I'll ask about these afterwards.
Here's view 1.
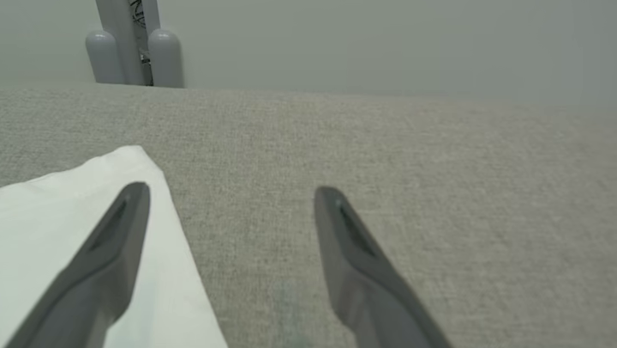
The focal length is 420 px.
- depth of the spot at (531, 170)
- It's roughly 21.7 cm from the lens.
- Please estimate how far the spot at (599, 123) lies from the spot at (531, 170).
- Roughly 7.0 cm.
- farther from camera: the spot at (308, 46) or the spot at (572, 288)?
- Probably the spot at (308, 46).
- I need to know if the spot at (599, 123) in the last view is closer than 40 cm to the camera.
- yes
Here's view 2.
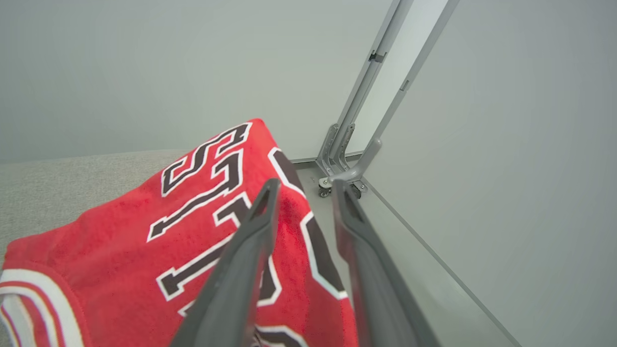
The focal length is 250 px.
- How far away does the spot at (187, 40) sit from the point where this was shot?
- Roughly 51.0 cm from the viewpoint.
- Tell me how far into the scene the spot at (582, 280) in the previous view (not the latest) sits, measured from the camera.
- 17.4 cm, roughly.
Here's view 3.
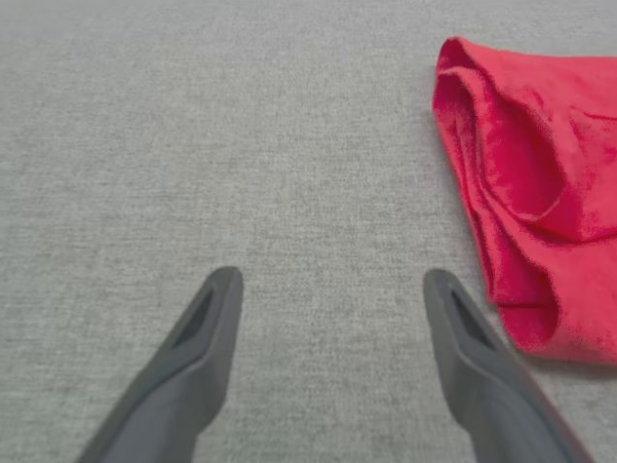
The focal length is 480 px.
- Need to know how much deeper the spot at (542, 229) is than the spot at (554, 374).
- Something like 2.2 cm.
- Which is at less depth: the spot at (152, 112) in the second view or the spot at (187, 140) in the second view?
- I'd say the spot at (152, 112) in the second view.
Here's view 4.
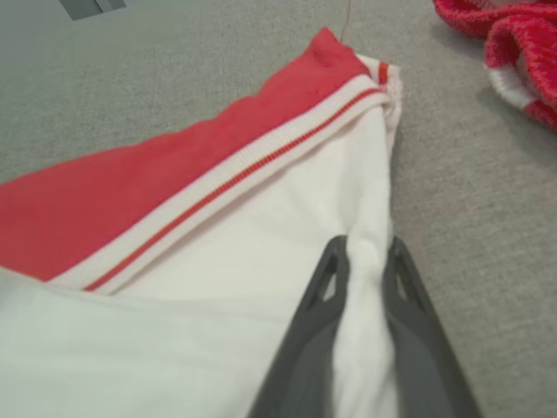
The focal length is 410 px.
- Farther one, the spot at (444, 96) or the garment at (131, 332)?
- The spot at (444, 96), by depth.
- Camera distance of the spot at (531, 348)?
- Roughly 9.0 cm from the viewpoint.
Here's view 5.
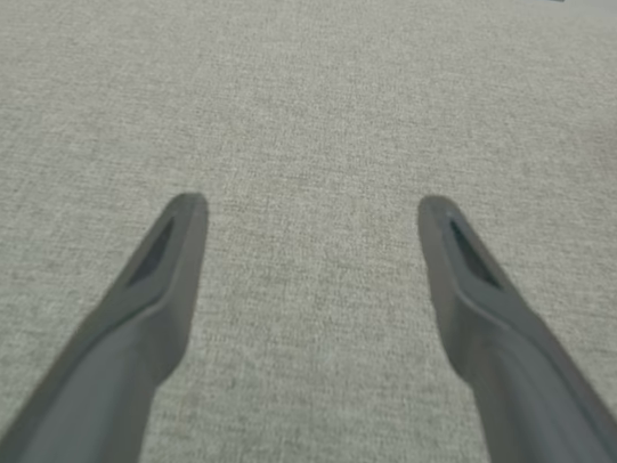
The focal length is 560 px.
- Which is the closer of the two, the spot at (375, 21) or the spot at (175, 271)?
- The spot at (175, 271), by the look of it.
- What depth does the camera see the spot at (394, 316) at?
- 16.9 cm from the camera.
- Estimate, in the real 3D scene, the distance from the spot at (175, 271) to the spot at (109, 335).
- That's roughly 1.4 cm.
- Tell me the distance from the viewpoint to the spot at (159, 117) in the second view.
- Looks like 57.6 cm.
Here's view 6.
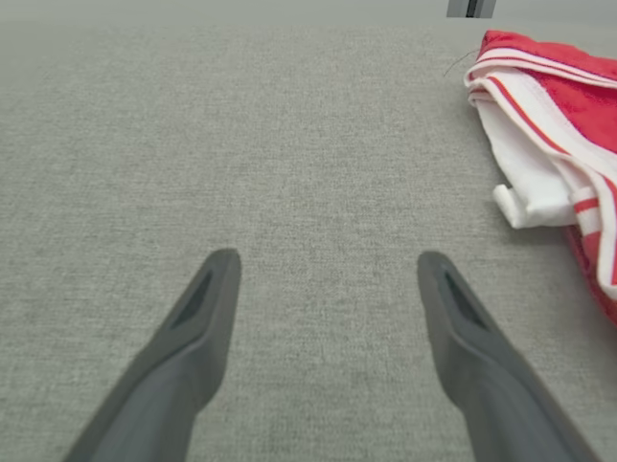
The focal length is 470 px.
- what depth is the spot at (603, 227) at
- About 15.0 cm from the camera.
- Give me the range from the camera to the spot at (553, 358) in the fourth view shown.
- 8.7 cm or so.
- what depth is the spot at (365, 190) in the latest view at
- 20.2 cm.
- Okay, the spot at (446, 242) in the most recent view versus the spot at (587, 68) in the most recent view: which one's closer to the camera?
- Going with the spot at (446, 242) in the most recent view.
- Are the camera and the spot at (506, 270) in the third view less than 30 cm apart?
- yes
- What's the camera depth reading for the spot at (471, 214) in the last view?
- Maybe 19.0 cm.
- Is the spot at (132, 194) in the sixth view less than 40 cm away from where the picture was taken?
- yes
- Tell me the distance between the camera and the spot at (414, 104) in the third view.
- Around 20.6 cm.
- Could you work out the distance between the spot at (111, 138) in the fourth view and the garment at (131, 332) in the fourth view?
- ~9.4 cm
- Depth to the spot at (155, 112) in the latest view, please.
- Depth: 25.7 cm.
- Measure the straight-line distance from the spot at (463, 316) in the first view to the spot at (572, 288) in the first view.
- Somewhere around 4.7 cm.
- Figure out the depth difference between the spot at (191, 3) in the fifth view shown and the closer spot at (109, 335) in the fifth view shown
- The spot at (191, 3) in the fifth view shown sits 23.4 cm further back.
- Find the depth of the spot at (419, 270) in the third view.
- About 14.3 cm from the camera.
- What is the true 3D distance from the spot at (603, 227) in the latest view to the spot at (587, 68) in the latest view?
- Best guess: 11.0 cm.
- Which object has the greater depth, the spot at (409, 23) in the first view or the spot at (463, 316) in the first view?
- The spot at (409, 23) in the first view.
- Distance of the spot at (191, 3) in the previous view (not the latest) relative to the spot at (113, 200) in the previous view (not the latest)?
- About 16.7 cm.
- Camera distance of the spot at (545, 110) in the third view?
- Somewhere near 16.0 cm.
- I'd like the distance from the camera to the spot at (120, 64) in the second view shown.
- Looks like 47.7 cm.
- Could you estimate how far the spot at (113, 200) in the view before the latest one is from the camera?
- Around 19.1 cm.
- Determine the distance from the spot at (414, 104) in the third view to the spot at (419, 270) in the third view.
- The distance is about 9.2 cm.
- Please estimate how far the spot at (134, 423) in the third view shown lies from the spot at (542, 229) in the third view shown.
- About 12.5 cm, straight-line.
